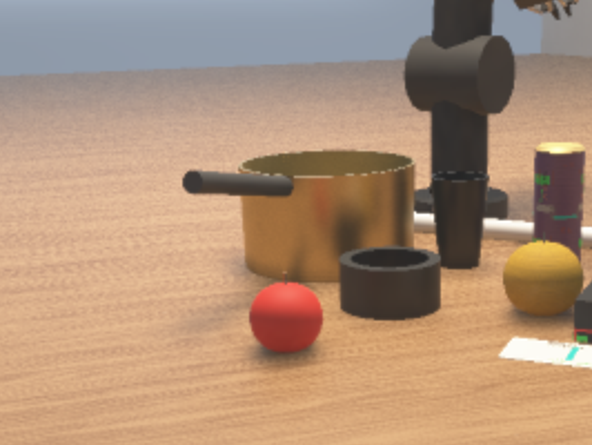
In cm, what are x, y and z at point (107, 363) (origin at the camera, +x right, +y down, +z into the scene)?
(-15.7, 11.8, 83.5)

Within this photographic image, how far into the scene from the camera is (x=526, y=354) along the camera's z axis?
82.0 centimetres

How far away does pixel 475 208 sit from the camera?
1083mm

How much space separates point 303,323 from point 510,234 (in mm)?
471

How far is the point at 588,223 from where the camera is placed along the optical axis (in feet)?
4.31

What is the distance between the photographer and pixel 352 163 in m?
1.23

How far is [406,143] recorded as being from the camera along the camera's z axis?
2.15 m

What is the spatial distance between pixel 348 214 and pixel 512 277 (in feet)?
0.69

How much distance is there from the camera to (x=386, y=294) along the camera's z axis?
92.2cm

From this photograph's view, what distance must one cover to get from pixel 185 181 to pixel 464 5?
0.54 meters

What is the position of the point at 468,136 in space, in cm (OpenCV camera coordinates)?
(22.6, -11.2, 131.2)

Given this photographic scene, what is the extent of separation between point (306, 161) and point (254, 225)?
0.17 meters

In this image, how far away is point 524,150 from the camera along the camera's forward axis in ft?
6.57

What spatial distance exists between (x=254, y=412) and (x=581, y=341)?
1.000 ft

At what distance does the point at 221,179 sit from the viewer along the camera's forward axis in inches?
36.50

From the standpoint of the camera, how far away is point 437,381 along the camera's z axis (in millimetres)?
770

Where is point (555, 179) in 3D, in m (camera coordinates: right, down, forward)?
(0.276, -0.046, 1.061)
